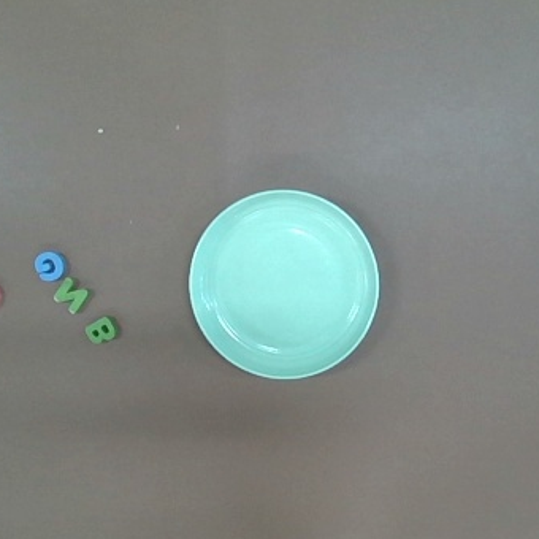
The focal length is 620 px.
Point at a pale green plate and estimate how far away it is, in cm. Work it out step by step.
Position in the image: (284, 268)
Endpoints: (189, 284), (378, 284)
Apparent span = 378 - 189 = 189 px
Physical span ~ 19.8 cm
Depth = focal length * physical span / apparent span = 620 * 19.8 / 189 = 65.0 cm
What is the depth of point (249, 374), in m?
0.687
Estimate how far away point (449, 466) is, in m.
0.699
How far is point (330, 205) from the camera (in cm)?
62.2
